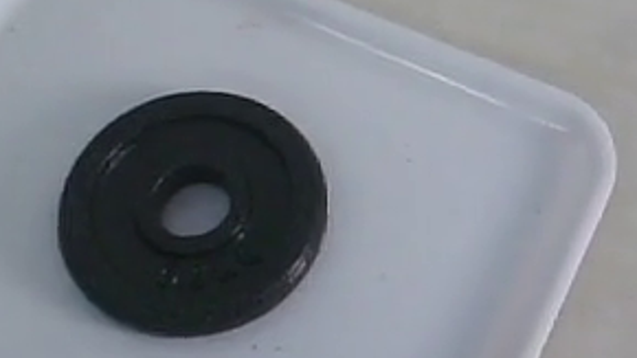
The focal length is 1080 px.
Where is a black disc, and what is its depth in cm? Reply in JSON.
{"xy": [165, 282], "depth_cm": 36.1}
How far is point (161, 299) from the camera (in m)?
0.36
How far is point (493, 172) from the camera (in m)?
0.40
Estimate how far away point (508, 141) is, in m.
0.40
